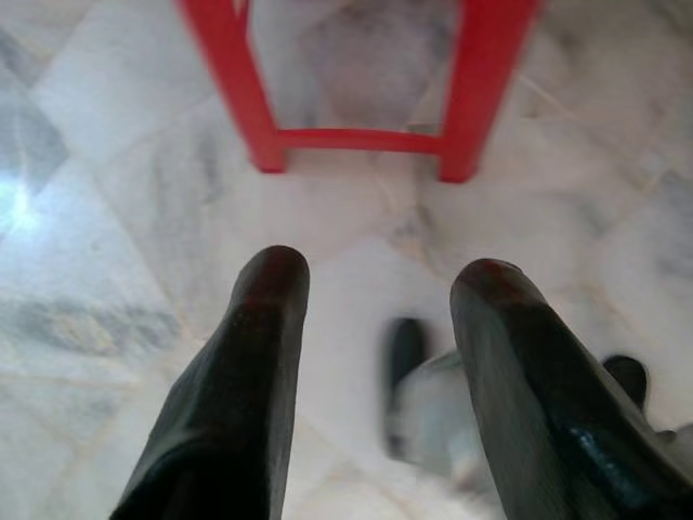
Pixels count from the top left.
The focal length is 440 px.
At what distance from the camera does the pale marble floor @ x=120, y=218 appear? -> Estimated at 67 cm.
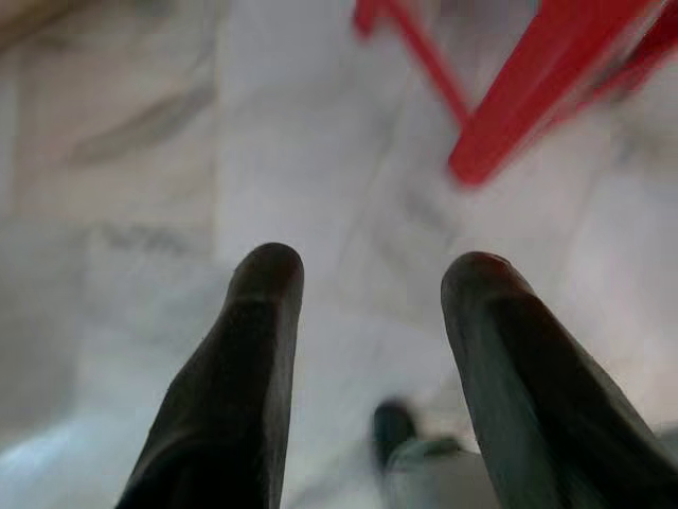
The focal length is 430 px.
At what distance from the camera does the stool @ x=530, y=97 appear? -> Estimated at 41 cm.
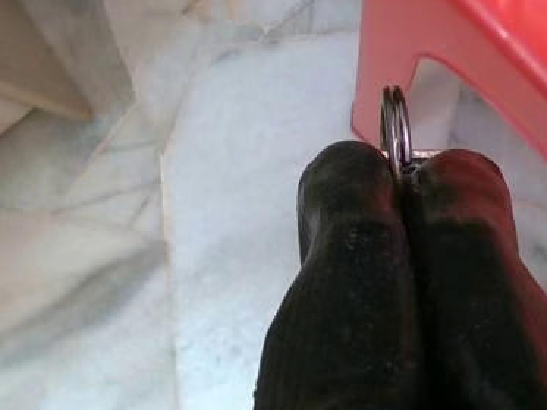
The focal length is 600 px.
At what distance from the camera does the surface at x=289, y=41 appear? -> Estimated at 68 cm.
